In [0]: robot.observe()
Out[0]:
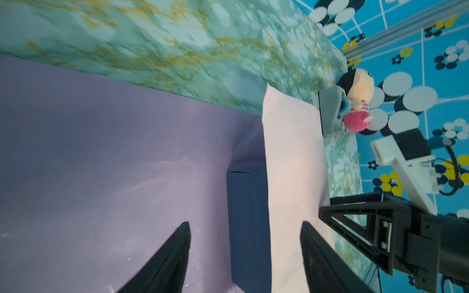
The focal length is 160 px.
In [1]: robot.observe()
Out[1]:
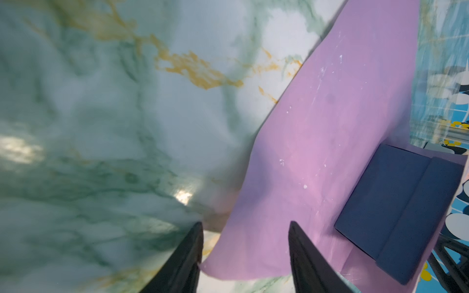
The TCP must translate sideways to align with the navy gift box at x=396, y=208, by 176 mm to the right.
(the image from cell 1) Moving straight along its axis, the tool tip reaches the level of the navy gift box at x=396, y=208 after 71 mm.
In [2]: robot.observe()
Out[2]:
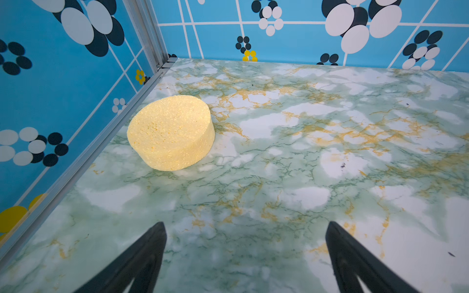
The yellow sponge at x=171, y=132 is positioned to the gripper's left.
